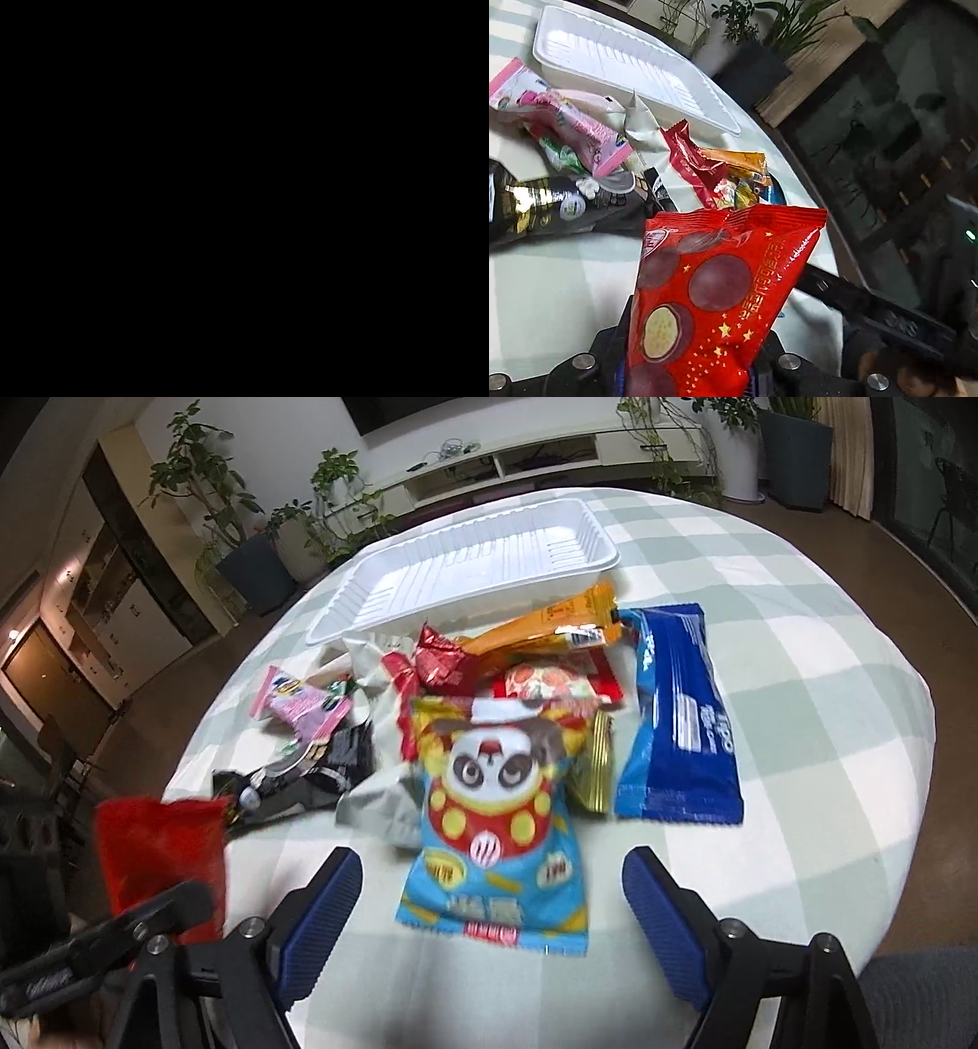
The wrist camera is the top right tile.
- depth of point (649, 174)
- 0.213 metres
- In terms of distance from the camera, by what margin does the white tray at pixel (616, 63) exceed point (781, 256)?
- 0.265 metres
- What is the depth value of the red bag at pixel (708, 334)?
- 0.074 metres
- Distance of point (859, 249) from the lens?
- 2.199 metres
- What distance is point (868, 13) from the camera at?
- 2.048 metres
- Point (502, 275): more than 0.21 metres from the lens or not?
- No
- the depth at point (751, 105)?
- 2.405 metres
